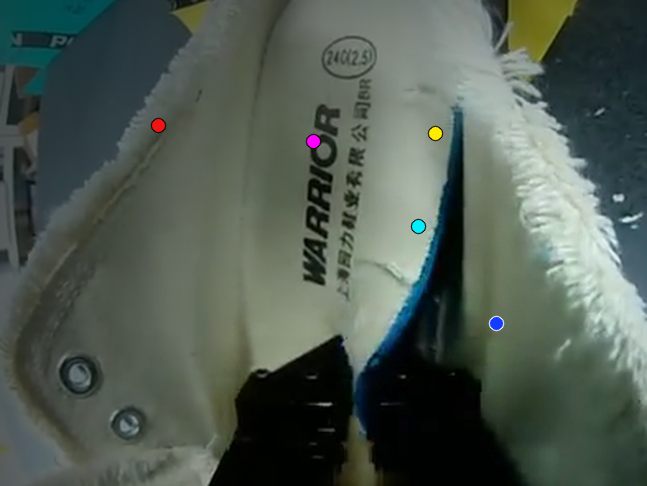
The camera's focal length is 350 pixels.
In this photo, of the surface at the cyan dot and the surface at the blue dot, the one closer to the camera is the surface at the blue dot.
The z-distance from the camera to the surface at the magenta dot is 3.9in.
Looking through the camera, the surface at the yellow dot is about 3.2in away.
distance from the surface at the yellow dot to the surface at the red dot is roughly 2.7in
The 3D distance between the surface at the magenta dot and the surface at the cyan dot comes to 1.5in.
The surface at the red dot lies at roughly 2.9in from the camera.
